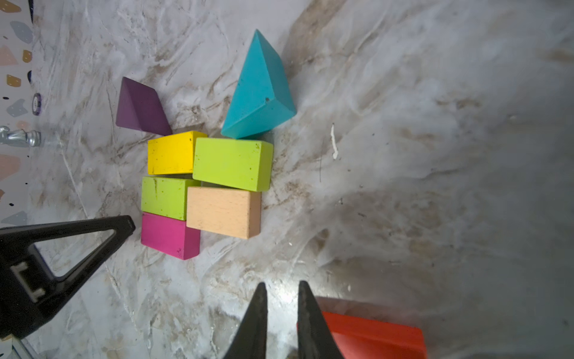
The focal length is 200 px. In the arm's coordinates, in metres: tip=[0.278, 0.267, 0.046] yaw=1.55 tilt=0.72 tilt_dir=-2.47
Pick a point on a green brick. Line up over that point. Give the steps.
Green brick: pixel (230, 162)
Going straight down, the gripper lands at: (309, 271)
Gap right in the image ≈ -0.048 m
Gap up in the image ≈ 0.062 m
Image right, in the arm's axes = (cos(yaw), sin(yaw)) = (cos(1.55), sin(1.55)) = (0.021, 1.000)
Image up, in the arm's axes = (-sin(yaw), cos(yaw)) = (-1.000, 0.021)
Move = gap right · image right + gap up · image up = -0.048 · (0.021, 1.000) + 0.062 · (-1.000, 0.021) = (-0.063, -0.047) m
Target = tip + move = (0.278, 0.267) + (-0.063, -0.047) = (0.215, 0.220) m
Distance to move = √((-0.063)² + (-0.047)²) = 0.079 m
Lined up before the move (within 0.02 m)? 0.079 ≥ 0.02, so no
